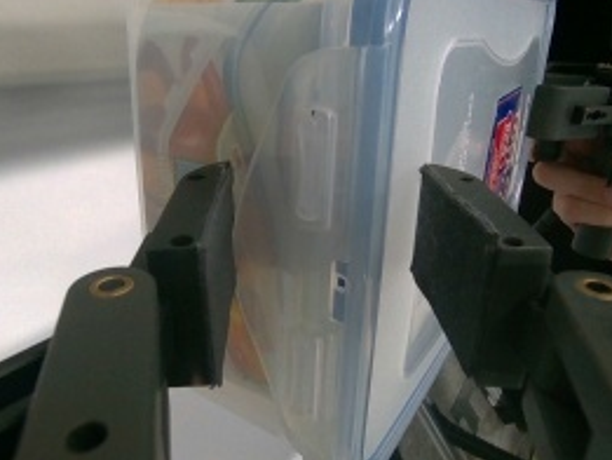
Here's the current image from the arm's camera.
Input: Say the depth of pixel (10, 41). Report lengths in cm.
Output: About 27.1 centimeters.
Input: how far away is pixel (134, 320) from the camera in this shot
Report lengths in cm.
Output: About 6.9 centimeters.
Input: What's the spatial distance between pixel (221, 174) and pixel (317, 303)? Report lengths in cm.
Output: Best guess: 3.9 centimeters.
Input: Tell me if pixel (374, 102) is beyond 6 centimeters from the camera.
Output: yes
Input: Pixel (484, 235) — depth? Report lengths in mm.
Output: About 83 millimeters.
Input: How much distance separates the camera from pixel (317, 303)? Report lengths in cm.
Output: It's roughly 12.5 centimeters from the lens.
